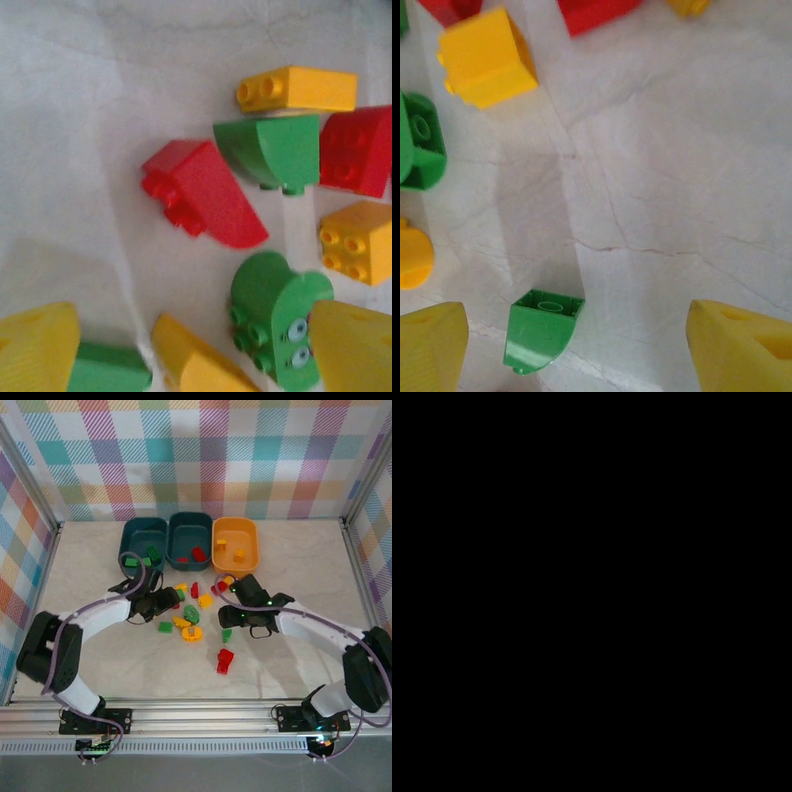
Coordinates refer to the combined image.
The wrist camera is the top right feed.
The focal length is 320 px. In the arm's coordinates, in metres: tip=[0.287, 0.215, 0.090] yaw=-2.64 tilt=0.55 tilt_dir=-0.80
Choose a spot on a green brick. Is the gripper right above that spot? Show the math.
Green brick: at (541, 327)
Spot straight below the gripper: (599, 272)
Gap right in the image ≈ -0.024 m
Gap up in the image ≈ -0.020 m
Image right, in the arm's axes = (cos(yaw), sin(yaw)) = (cos(-2.64), sin(-2.64)) = (-0.877, -0.481)
Image up, in the arm's axes = (-sin(yaw), cos(yaw)) = (0.481, -0.877)
Move = gap right × image right + gap up × image up = -0.024 × (-0.877, -0.481) + (-0.020) × (0.481, -0.877) = (0.011, 0.029) m
New position = tip + move = (0.287, 0.215) + (0.011, 0.029) = (0.298, 0.244) m
Length of the move = √(0.011² + 0.029²) = 0.031 m
Lined up (within 0.02 m)? 0.031 ≥ 0.02, so no
